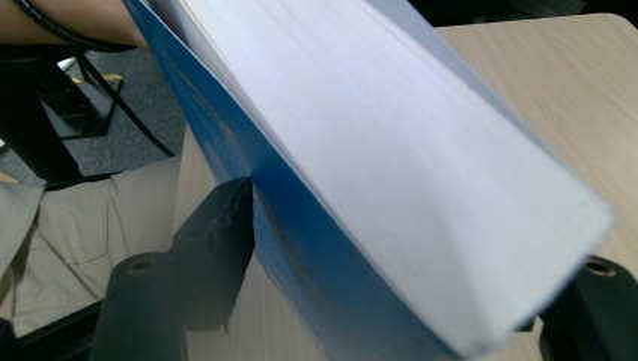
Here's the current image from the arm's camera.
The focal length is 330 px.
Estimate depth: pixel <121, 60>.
1460 mm
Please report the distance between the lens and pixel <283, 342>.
252 mm
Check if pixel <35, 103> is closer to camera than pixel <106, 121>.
yes
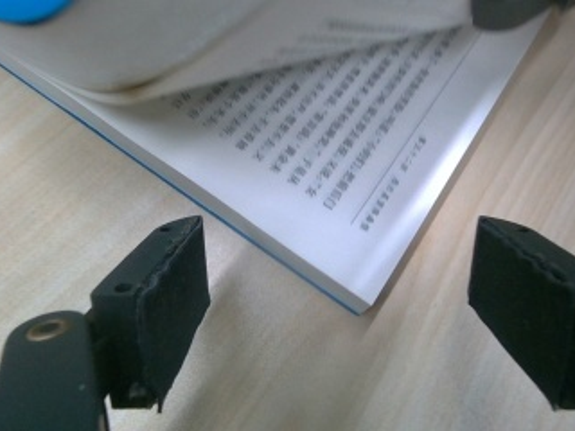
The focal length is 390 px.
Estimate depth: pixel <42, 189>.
134 mm
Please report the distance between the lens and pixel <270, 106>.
148 mm
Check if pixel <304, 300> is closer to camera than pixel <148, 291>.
no
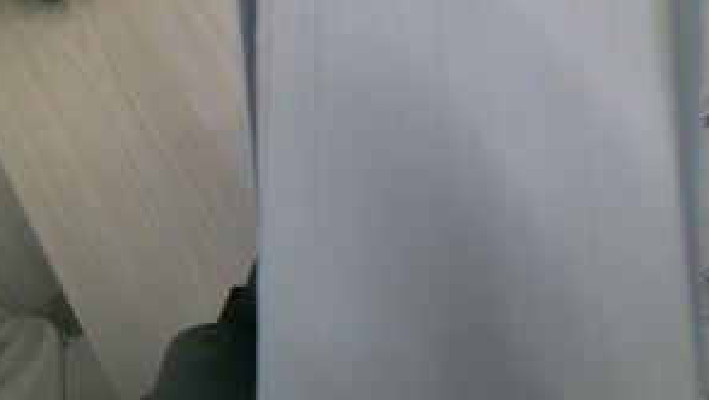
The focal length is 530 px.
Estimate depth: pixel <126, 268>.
276 mm
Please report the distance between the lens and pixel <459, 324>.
65 mm
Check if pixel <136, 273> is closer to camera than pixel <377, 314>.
no
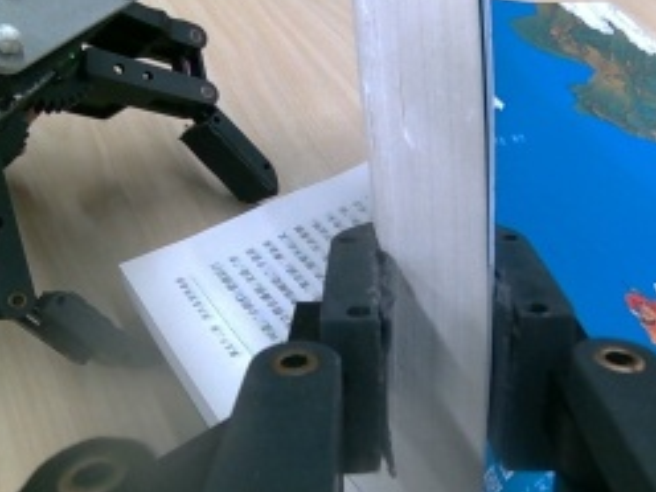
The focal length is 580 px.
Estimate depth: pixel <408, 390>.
93 mm
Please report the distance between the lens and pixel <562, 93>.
276 mm
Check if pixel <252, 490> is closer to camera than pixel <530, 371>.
yes
